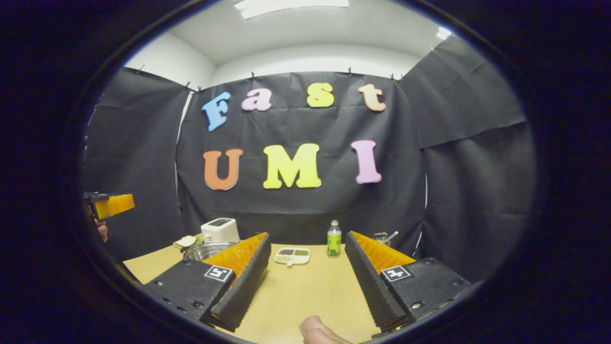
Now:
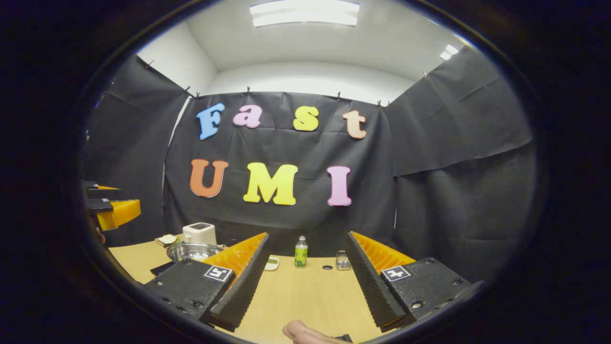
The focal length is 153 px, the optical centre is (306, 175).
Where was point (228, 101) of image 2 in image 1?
[233, 89]
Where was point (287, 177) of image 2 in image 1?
[308, 158]
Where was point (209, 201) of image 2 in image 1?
[227, 194]
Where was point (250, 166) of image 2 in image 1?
[266, 150]
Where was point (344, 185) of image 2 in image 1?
[372, 160]
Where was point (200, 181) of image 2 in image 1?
[214, 173]
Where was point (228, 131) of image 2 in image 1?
[238, 118]
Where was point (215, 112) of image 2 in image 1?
[222, 102]
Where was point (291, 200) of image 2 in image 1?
[316, 181]
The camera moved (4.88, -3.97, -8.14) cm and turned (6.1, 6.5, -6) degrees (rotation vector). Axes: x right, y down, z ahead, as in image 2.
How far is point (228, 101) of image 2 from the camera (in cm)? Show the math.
Match in image 1: (233, 89)
Lens distortion: too large to triangulate
Depth by eye ~ 106.6 cm
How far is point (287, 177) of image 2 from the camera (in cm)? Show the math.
Match in image 1: (308, 158)
Lens distortion: small
Corrected for the turn = (308, 158) rotated by (-6.1, -6.5, 6) degrees = (292, 174)
Parallax in x = 292 - 287 = 5 px, too small to triangulate
Depth by eye ~ 102.0 cm
